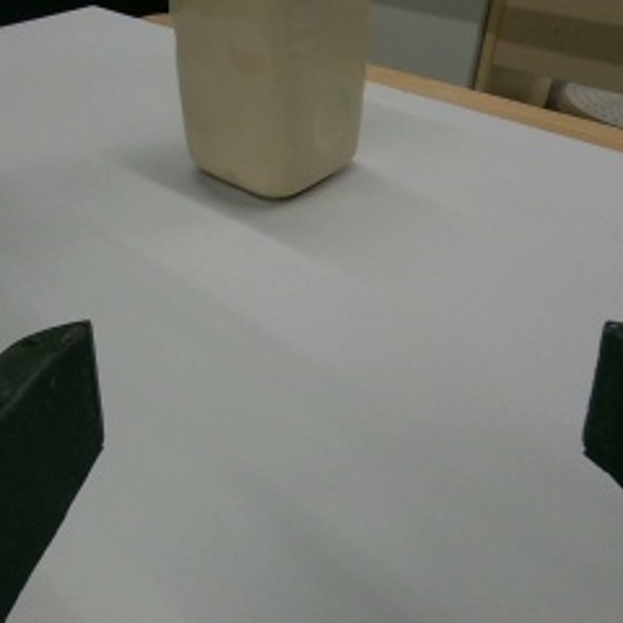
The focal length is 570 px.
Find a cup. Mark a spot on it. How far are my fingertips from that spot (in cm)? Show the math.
Where the fingertips would meet: at (336, 343), depth ~ 11.2 cm
Cup: at (271, 89), depth ~ 25.8 cm
Ahead = object depth - fingertip depth = 25.8 - 11.2 = 14.6 cm
Right of the fingertips ~ -1.8 cm
Down from the fingertips ~ -10.8 cm
Straight-line distance = sqrt(ahead**2 + right**2 + down**2) = sqrt(14.6**2 + (-1.8)**2 + (-10.8)**2) = 18.2 cm
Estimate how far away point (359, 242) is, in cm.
27.7
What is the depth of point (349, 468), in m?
0.180
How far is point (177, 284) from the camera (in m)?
0.252
